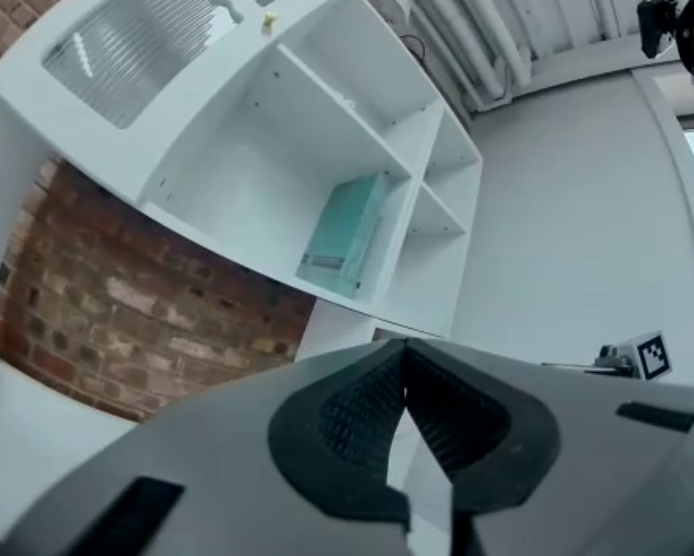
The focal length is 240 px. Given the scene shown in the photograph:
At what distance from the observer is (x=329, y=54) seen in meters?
0.521

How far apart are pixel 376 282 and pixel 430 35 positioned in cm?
125.1

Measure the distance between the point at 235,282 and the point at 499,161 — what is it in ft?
4.377

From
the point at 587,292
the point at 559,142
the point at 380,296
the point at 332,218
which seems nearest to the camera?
the point at 380,296

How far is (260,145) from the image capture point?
1.702 feet

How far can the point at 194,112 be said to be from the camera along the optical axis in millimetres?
239

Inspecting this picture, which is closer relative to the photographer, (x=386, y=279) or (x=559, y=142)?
(x=386, y=279)

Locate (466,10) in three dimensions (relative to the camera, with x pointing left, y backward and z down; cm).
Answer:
(-56.2, -66.5, -143.2)

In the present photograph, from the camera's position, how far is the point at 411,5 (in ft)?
2.044

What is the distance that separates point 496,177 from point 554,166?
0.312 meters

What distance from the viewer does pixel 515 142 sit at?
3.130 ft

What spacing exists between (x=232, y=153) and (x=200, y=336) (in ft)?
1.412

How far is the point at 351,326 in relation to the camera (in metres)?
0.502

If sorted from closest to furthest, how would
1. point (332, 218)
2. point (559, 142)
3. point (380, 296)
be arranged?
point (380, 296), point (332, 218), point (559, 142)

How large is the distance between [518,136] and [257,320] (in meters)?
1.507

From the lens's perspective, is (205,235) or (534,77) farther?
(534,77)

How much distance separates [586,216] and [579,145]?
1.358 feet

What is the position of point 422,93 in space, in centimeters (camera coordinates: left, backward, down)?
(-20.1, -54.2, -54.1)

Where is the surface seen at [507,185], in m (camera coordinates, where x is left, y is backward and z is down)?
(-0.797, -0.948, -0.449)

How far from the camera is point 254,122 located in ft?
1.619

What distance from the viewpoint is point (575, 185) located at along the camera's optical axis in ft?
2.222

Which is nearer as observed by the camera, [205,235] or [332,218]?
[205,235]

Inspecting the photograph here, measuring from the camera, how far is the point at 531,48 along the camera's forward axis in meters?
0.722
